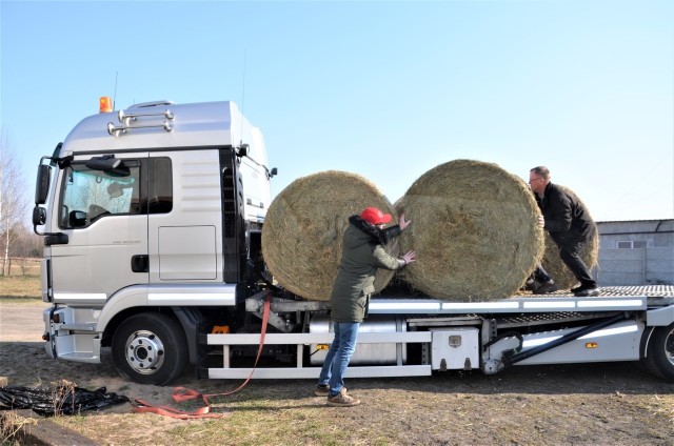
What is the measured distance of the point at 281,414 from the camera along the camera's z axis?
4.76 m

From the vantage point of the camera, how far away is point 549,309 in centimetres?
539

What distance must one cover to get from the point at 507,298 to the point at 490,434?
157 cm

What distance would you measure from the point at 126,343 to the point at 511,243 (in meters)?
4.20

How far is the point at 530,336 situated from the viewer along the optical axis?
5605 millimetres

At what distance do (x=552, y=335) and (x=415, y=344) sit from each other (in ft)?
4.87

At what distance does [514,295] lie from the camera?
5.58 metres

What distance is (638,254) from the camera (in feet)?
37.8

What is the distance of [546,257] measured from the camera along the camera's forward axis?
253 inches

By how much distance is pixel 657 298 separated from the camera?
5.59 m

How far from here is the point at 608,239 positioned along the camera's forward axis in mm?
13273

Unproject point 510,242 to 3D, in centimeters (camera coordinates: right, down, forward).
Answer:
(177, 20, 530)

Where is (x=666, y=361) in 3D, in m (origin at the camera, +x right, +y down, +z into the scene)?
(3.56, 1.50, 5.63)

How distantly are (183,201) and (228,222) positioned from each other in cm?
54

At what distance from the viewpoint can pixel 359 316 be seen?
16.0ft

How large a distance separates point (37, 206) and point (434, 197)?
4154 millimetres

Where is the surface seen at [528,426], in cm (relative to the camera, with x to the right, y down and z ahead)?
(162, 173, 442)

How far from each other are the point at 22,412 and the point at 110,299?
1.44 meters

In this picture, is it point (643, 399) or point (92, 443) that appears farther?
point (643, 399)

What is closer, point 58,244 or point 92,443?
point 92,443
